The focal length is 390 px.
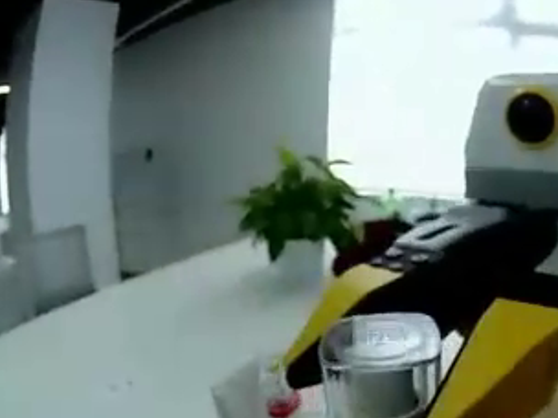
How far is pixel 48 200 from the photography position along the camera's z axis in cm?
233.6

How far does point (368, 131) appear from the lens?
2338 millimetres

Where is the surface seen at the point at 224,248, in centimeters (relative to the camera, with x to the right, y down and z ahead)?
(-22.6, 15.6, 161.0)

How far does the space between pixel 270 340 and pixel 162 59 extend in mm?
3001

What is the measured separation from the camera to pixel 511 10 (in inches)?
71.89

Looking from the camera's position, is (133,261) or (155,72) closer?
(155,72)

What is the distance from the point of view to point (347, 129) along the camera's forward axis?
7.870 ft

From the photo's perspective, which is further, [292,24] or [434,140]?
[292,24]

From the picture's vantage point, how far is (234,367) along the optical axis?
2.106 ft

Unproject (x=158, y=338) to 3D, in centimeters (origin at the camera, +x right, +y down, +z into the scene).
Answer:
(-27.0, 26.0, 78.4)

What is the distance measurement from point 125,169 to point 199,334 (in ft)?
9.534

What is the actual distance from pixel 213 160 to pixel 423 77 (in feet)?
5.103

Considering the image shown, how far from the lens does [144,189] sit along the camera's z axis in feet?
10.664

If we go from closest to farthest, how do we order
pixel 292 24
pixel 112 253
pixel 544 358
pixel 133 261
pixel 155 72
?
1. pixel 544 358
2. pixel 292 24
3. pixel 112 253
4. pixel 155 72
5. pixel 133 261

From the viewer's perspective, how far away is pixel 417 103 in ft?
7.139

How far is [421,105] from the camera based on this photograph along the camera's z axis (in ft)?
7.108

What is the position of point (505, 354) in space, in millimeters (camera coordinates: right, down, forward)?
(48, 30, 68)

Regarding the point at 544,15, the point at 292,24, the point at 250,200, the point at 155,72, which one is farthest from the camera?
the point at 155,72

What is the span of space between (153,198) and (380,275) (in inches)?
129.43

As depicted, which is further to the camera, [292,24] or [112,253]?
[112,253]

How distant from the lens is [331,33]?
7.842ft

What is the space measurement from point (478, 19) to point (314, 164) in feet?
5.548

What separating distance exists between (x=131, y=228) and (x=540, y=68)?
3354 mm
